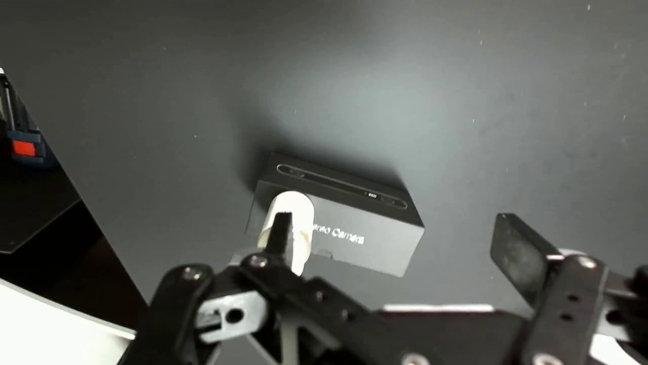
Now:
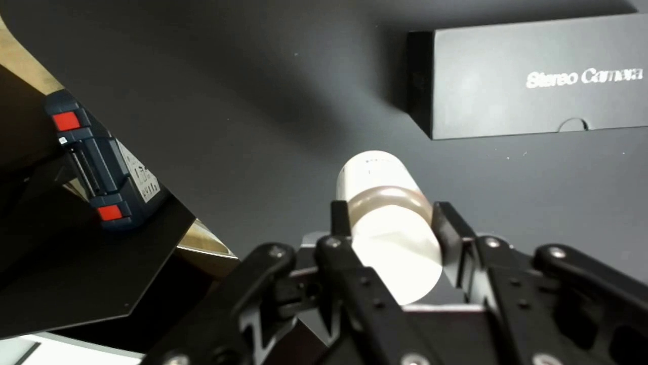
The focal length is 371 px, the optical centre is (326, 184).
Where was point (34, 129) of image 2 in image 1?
out of view
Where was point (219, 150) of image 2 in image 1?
[122, 174]
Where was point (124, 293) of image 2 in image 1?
[12, 231]
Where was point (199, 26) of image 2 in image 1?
[132, 93]
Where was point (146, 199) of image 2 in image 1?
hidden
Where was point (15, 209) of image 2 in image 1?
out of view
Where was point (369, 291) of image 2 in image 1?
on the gripper
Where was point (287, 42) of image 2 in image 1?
[191, 127]
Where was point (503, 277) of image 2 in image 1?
on the gripper
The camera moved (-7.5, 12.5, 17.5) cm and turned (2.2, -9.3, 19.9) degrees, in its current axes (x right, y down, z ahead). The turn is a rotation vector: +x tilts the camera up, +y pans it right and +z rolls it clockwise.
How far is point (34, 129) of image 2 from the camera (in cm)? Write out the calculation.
In image 1: out of view, so can't triangulate
Depth ≈ 95.4 cm
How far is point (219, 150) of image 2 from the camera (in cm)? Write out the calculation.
In image 1: (122, 174)
Lens distortion: small
Without the rotation = (122, 174) rotated by (-2.2, 9.3, -19.9) degrees = (203, 244)
Parallax in y = 244 - 150 = 94 px
Pixels from centre = 244 - 184 = 60 px
Depth = (focal length · move down - pixels from centre · move ahead) / parallax = (371 · 12.5 - 60 · 17.5) / 94 = (4637.5 - 1050) / 94 = 3587.5 / 94 = 38.2 cm
